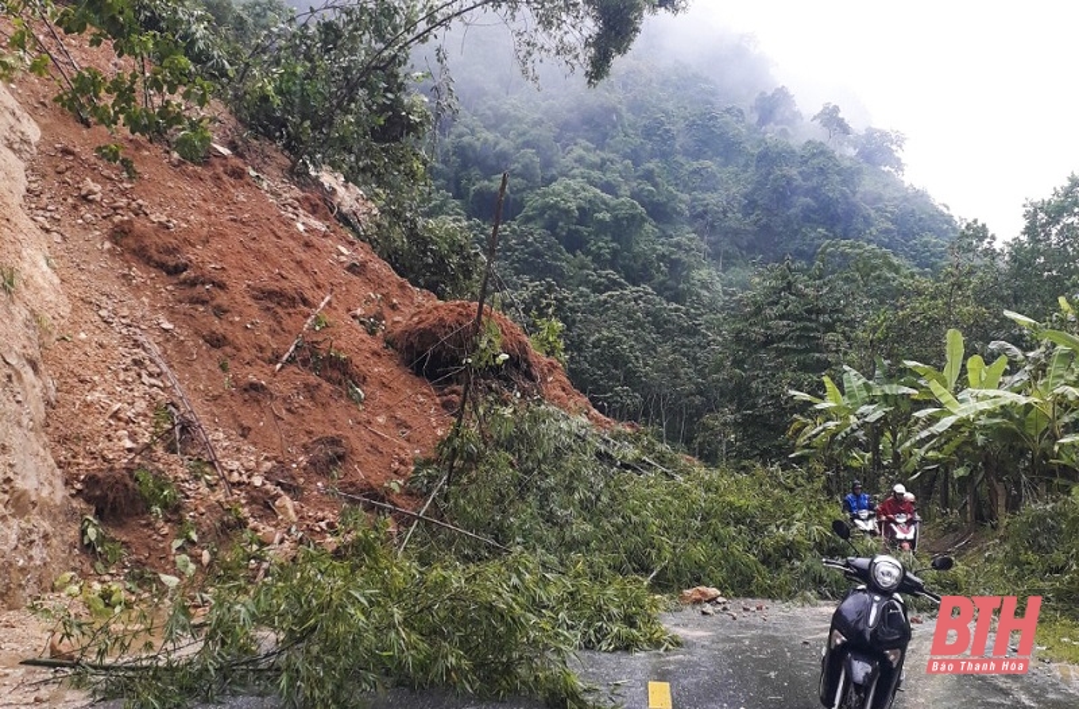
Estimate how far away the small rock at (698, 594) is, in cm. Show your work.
Opposite edges: (679, 597), (720, 591)
Actual size ≈ 34.5 cm
Size in the image = sqrt((720 - 679)^2 + (597 - 591)^2) = 41 px
Focal length ≈ 760 px
Distance = focal length * actual size / size in the image = 760 * 34.5 / 41 = 639.5 cm
